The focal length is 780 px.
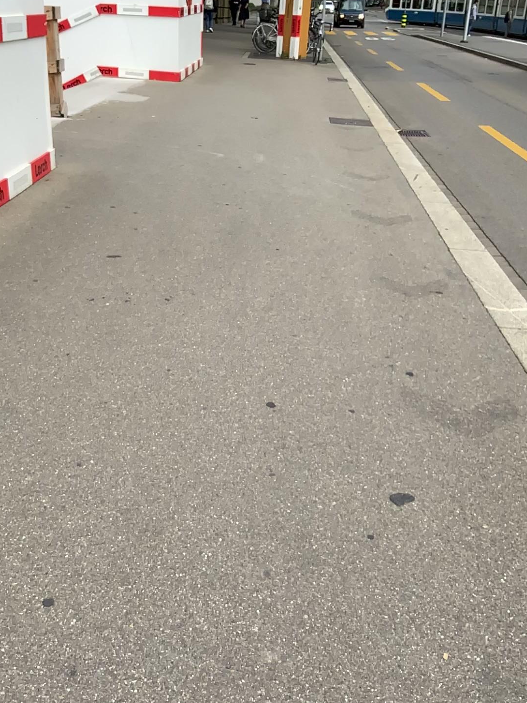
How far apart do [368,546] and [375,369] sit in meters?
1.16

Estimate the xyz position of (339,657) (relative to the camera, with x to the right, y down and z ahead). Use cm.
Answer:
(17, 70, 180)

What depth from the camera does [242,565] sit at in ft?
6.76

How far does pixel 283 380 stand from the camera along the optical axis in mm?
3061

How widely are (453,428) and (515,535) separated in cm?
59

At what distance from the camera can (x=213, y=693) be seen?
1.67 metres

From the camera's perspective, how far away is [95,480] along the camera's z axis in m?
2.34

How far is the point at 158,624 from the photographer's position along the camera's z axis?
1836 mm

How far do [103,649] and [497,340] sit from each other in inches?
97.1

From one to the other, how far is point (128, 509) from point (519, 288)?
9.43ft

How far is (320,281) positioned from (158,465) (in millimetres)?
1921

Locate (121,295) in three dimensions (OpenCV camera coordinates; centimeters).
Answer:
(-68, -27, 373)

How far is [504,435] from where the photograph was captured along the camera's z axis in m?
2.80

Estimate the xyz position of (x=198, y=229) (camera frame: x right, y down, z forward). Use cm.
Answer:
(-39, -74, 476)

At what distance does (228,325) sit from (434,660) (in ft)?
6.44

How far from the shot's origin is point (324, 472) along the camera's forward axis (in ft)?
8.18

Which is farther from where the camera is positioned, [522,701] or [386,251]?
[386,251]

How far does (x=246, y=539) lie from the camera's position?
2.16 meters

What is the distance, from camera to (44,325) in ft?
11.0
